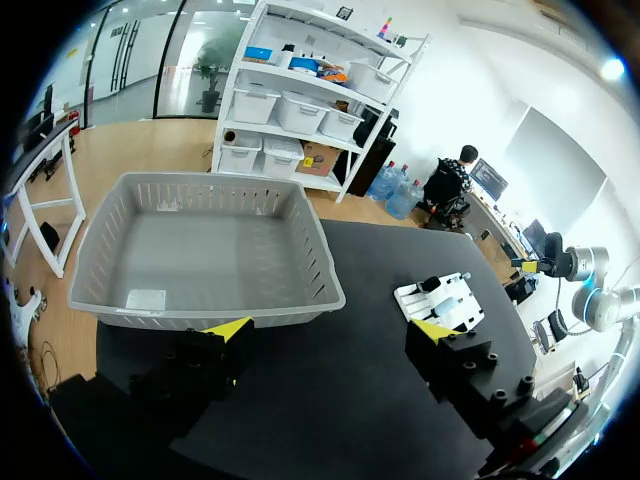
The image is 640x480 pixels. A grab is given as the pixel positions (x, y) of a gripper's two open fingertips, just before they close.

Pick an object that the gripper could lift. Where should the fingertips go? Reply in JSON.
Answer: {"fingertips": [[435, 300], [445, 319]]}

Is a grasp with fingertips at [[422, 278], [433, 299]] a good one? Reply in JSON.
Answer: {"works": true}

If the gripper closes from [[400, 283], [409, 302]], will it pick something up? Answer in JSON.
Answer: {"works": false, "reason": "slips"}

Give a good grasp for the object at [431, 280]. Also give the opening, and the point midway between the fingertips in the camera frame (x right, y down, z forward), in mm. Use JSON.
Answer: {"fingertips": [[416, 281], [426, 300]], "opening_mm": 48, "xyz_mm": [193, 98, 409]}

